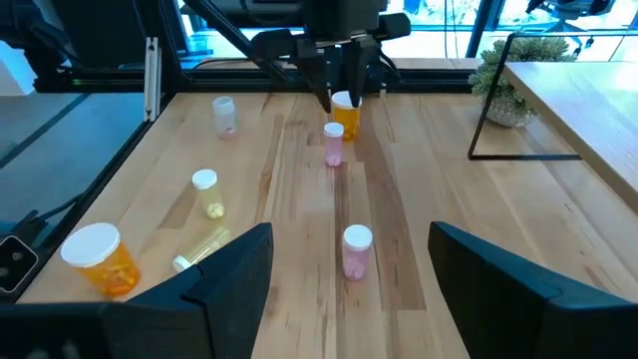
1. Along the gripper's axis, how far is the pink bottle located at 356,261 ahead of the jaws?
1. 16.8 cm 2. 8.8 cm
1
2. What forward advance puts the fingertips level with the upright orange medicine bottle located at 346,116?
1. 363.7 cm 2. 83.4 cm 3. 40.0 cm 4. 174.2 cm
3
